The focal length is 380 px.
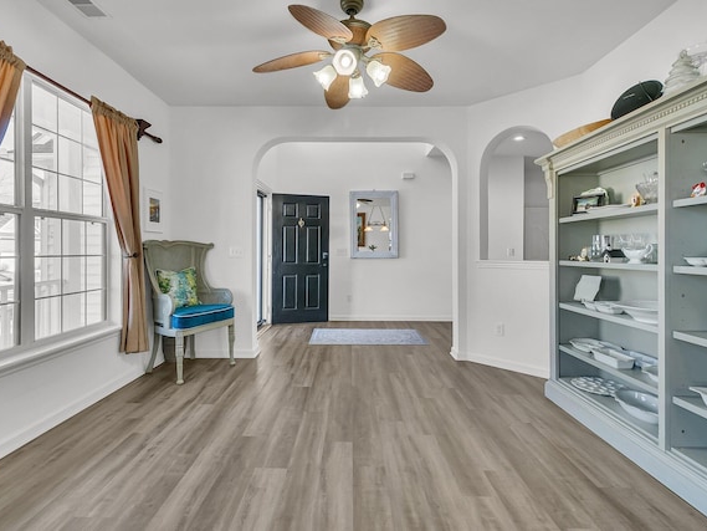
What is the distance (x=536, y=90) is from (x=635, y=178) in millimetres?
1473

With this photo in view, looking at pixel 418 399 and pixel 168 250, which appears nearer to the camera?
pixel 418 399

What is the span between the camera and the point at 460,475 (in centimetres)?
191

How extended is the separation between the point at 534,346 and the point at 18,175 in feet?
13.6

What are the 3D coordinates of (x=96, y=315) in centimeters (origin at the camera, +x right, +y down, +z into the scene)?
(-208, 40, 299)

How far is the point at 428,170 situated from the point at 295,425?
16.2ft

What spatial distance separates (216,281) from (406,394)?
2259mm

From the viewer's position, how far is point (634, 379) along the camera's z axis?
2.22m

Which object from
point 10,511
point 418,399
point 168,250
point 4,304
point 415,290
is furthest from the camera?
point 415,290

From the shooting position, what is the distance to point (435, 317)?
248 inches

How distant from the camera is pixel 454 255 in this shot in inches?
161

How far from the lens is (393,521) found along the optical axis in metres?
1.57

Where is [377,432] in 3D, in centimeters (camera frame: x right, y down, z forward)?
(14, 103, 236)

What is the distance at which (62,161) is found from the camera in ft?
8.71

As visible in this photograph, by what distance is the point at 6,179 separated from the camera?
2163 millimetres

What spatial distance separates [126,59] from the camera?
2.96 meters

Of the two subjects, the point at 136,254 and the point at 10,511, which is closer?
the point at 10,511

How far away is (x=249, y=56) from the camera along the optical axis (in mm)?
2927

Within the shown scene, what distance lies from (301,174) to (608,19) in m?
4.53

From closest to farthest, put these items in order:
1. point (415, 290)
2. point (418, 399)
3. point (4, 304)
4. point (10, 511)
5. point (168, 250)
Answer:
point (10, 511) < point (4, 304) < point (418, 399) < point (168, 250) < point (415, 290)

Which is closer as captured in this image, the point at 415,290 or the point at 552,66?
the point at 552,66

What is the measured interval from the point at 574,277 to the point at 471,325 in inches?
49.8

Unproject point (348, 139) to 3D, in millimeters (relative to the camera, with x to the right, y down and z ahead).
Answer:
(-56, -1329, 4016)
